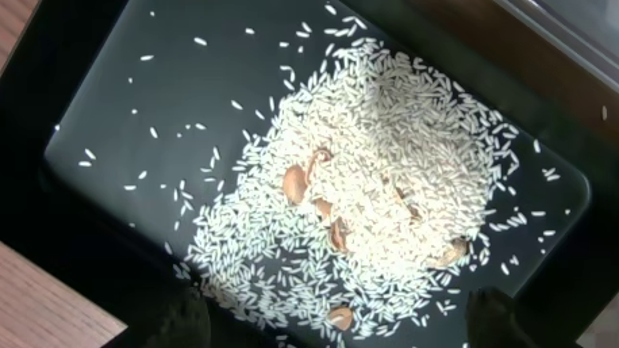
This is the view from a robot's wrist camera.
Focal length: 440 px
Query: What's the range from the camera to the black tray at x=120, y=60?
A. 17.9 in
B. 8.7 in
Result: B
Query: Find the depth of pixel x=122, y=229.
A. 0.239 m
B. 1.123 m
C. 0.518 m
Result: A
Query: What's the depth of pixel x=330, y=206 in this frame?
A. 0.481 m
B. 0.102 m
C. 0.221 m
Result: C
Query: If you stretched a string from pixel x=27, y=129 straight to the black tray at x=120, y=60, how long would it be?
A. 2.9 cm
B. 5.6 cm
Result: B
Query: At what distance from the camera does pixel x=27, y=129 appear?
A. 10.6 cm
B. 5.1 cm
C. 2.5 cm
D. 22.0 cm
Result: D
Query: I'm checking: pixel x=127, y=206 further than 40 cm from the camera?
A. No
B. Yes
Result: A
